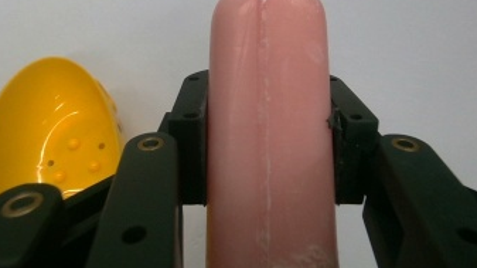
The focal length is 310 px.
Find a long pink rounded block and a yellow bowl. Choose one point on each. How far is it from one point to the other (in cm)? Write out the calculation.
Long pink rounded block: at (271, 177), depth: about 7.4 cm
Yellow bowl: at (51, 142), depth: about 19.2 cm
Gap in the image plane: about 12.7 cm
Depth gap = 19.2 - 7.4 = 11.8 cm
Distance = sqrt(gap in the image plane^2 + depth gap^2) = sqrt(12.7^2 + 11.8^2) = 17.3 cm
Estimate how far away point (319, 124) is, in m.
0.079
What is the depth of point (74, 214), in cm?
6.8
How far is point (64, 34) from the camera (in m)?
0.253
